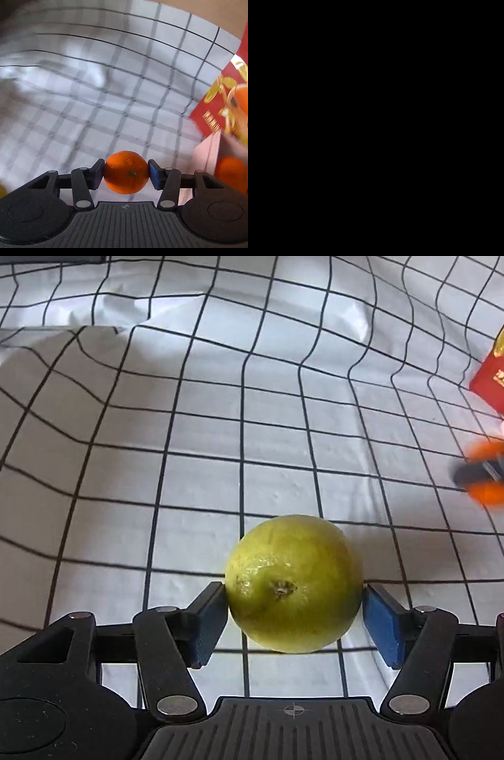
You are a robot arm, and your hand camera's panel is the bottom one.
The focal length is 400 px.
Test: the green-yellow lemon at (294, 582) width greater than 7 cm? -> No.
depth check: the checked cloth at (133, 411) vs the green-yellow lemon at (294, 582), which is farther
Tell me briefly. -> Looks like the checked cloth.
